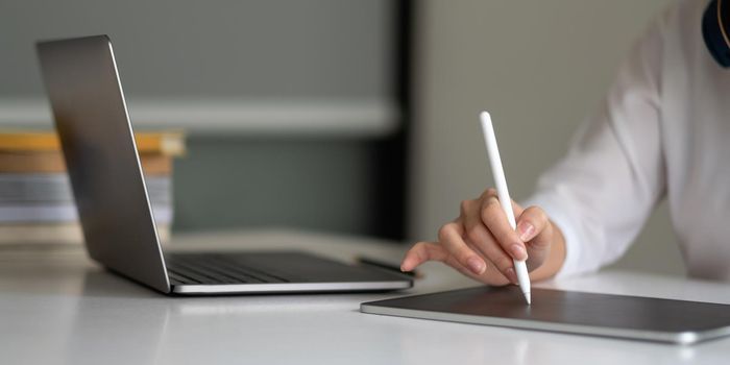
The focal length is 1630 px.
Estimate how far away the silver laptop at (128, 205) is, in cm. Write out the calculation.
Opposite edges: (37, 42), (355, 291)
Actual size ≈ 34.6 cm
Apparent size = √((355 − 37)² + (291 − 42)²) = 404 px
Depth = focal length × actual size / apparent size = 1630 × 34.6 / 404 = 139.6 cm
